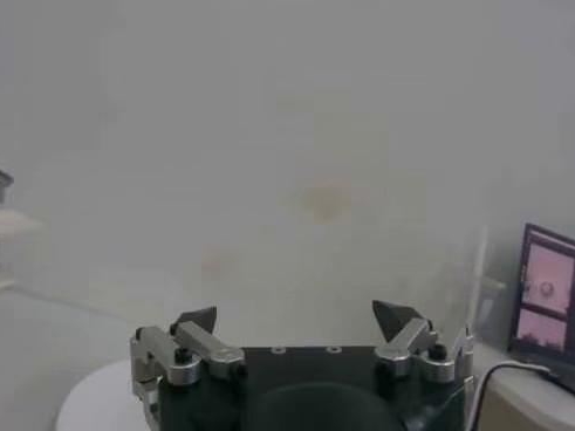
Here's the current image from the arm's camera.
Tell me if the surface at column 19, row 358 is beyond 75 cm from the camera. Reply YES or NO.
NO
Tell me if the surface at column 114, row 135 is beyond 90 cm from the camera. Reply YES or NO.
NO
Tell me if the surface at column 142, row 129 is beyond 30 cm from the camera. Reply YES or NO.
YES
